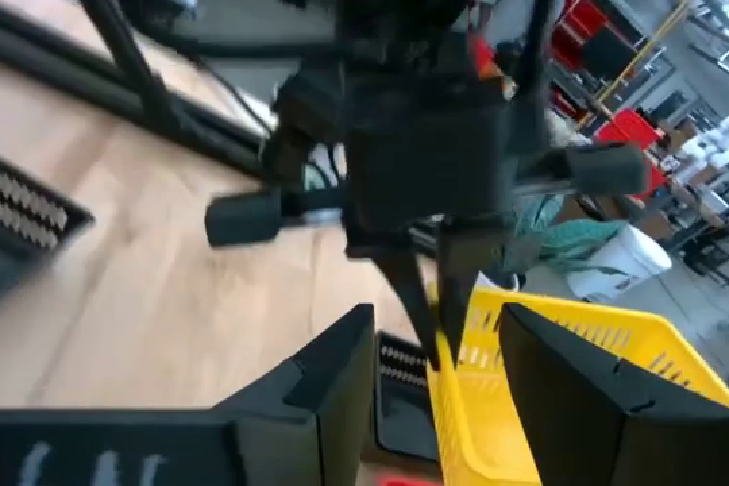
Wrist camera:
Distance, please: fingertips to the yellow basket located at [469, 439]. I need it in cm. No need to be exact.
7 centimetres
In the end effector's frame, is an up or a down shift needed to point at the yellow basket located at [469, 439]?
down
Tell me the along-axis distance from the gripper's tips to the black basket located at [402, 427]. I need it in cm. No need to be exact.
23 centimetres
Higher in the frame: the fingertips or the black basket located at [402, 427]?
the fingertips
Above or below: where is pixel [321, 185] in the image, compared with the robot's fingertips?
above
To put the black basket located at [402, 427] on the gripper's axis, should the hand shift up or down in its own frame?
down
